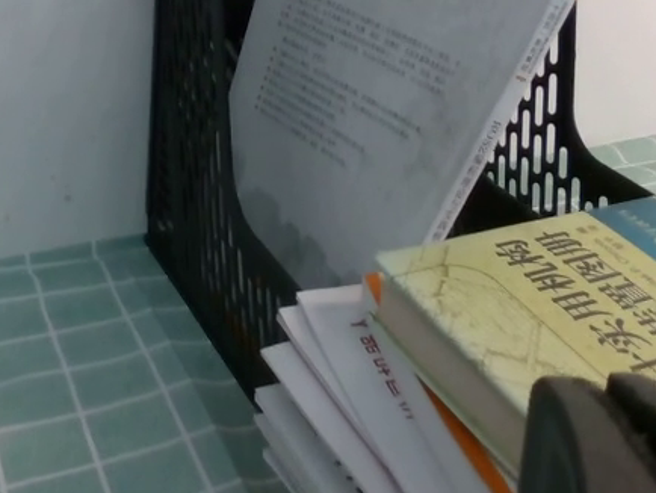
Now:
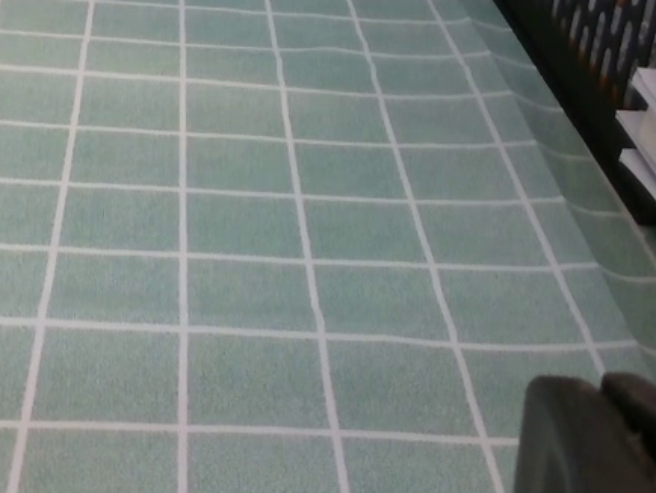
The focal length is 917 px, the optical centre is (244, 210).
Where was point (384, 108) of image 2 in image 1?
[86, 425]
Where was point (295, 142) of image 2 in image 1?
[8, 489]
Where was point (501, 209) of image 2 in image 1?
out of view
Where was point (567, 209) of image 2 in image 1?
[244, 488]
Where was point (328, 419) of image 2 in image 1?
out of view
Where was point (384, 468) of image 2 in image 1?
out of view
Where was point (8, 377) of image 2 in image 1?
out of view
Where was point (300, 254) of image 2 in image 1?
out of view
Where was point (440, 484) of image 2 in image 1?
out of view
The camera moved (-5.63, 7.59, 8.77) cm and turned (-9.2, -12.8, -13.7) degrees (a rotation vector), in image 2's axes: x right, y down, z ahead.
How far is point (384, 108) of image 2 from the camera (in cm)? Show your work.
Match in image 1: (86, 425)
Lens distortion: small
With the camera's turn undone = (86, 425) rotated by (9.2, 12.8, 13.7) degrees = (265, 255)
Shift in y = 255 - 108 = 147 px
Pixels from centre = 255 - 210 = 45 px
Depth = (focal length · move down - pixels from centre · move ahead) / shift = (917 · 7.59 - 45 · 8.77) / 147 = (6960.03 - 394.65) / 147 = 6565.38 / 147 = 44.7 cm
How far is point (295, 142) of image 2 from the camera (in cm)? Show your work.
Match in image 1: (8, 489)
Lens distortion: small
With the camera's turn undone = (8, 489) rotated by (9.2, 12.8, 13.7) degrees = (182, 293)
Shift in y = 293 - 142 = 151 px
Pixels from centre = 293 - 210 = 83 px
Depth = (focal length · move down - pixels from centre · move ahead) / shift = (917 · 7.59 - 83 · 8.77) / 151 = (6960.03 - 727.91) / 151 = 6232.12 / 151 = 41.3 cm
